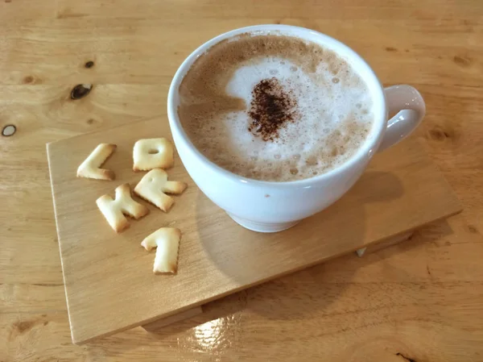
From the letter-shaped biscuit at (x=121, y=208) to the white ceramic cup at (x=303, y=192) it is eleven centimetres.
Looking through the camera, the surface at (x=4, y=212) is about thirty-seven centimetres away.
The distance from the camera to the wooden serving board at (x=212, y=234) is thirty-four centimetres.
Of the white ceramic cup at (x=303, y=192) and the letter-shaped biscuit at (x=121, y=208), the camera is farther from the letter-shaped biscuit.
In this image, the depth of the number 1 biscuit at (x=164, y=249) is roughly thirty-three centimetres.
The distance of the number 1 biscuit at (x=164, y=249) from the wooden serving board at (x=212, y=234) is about three centimetres.
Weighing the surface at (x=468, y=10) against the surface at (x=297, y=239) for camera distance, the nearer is the surface at (x=297, y=239).
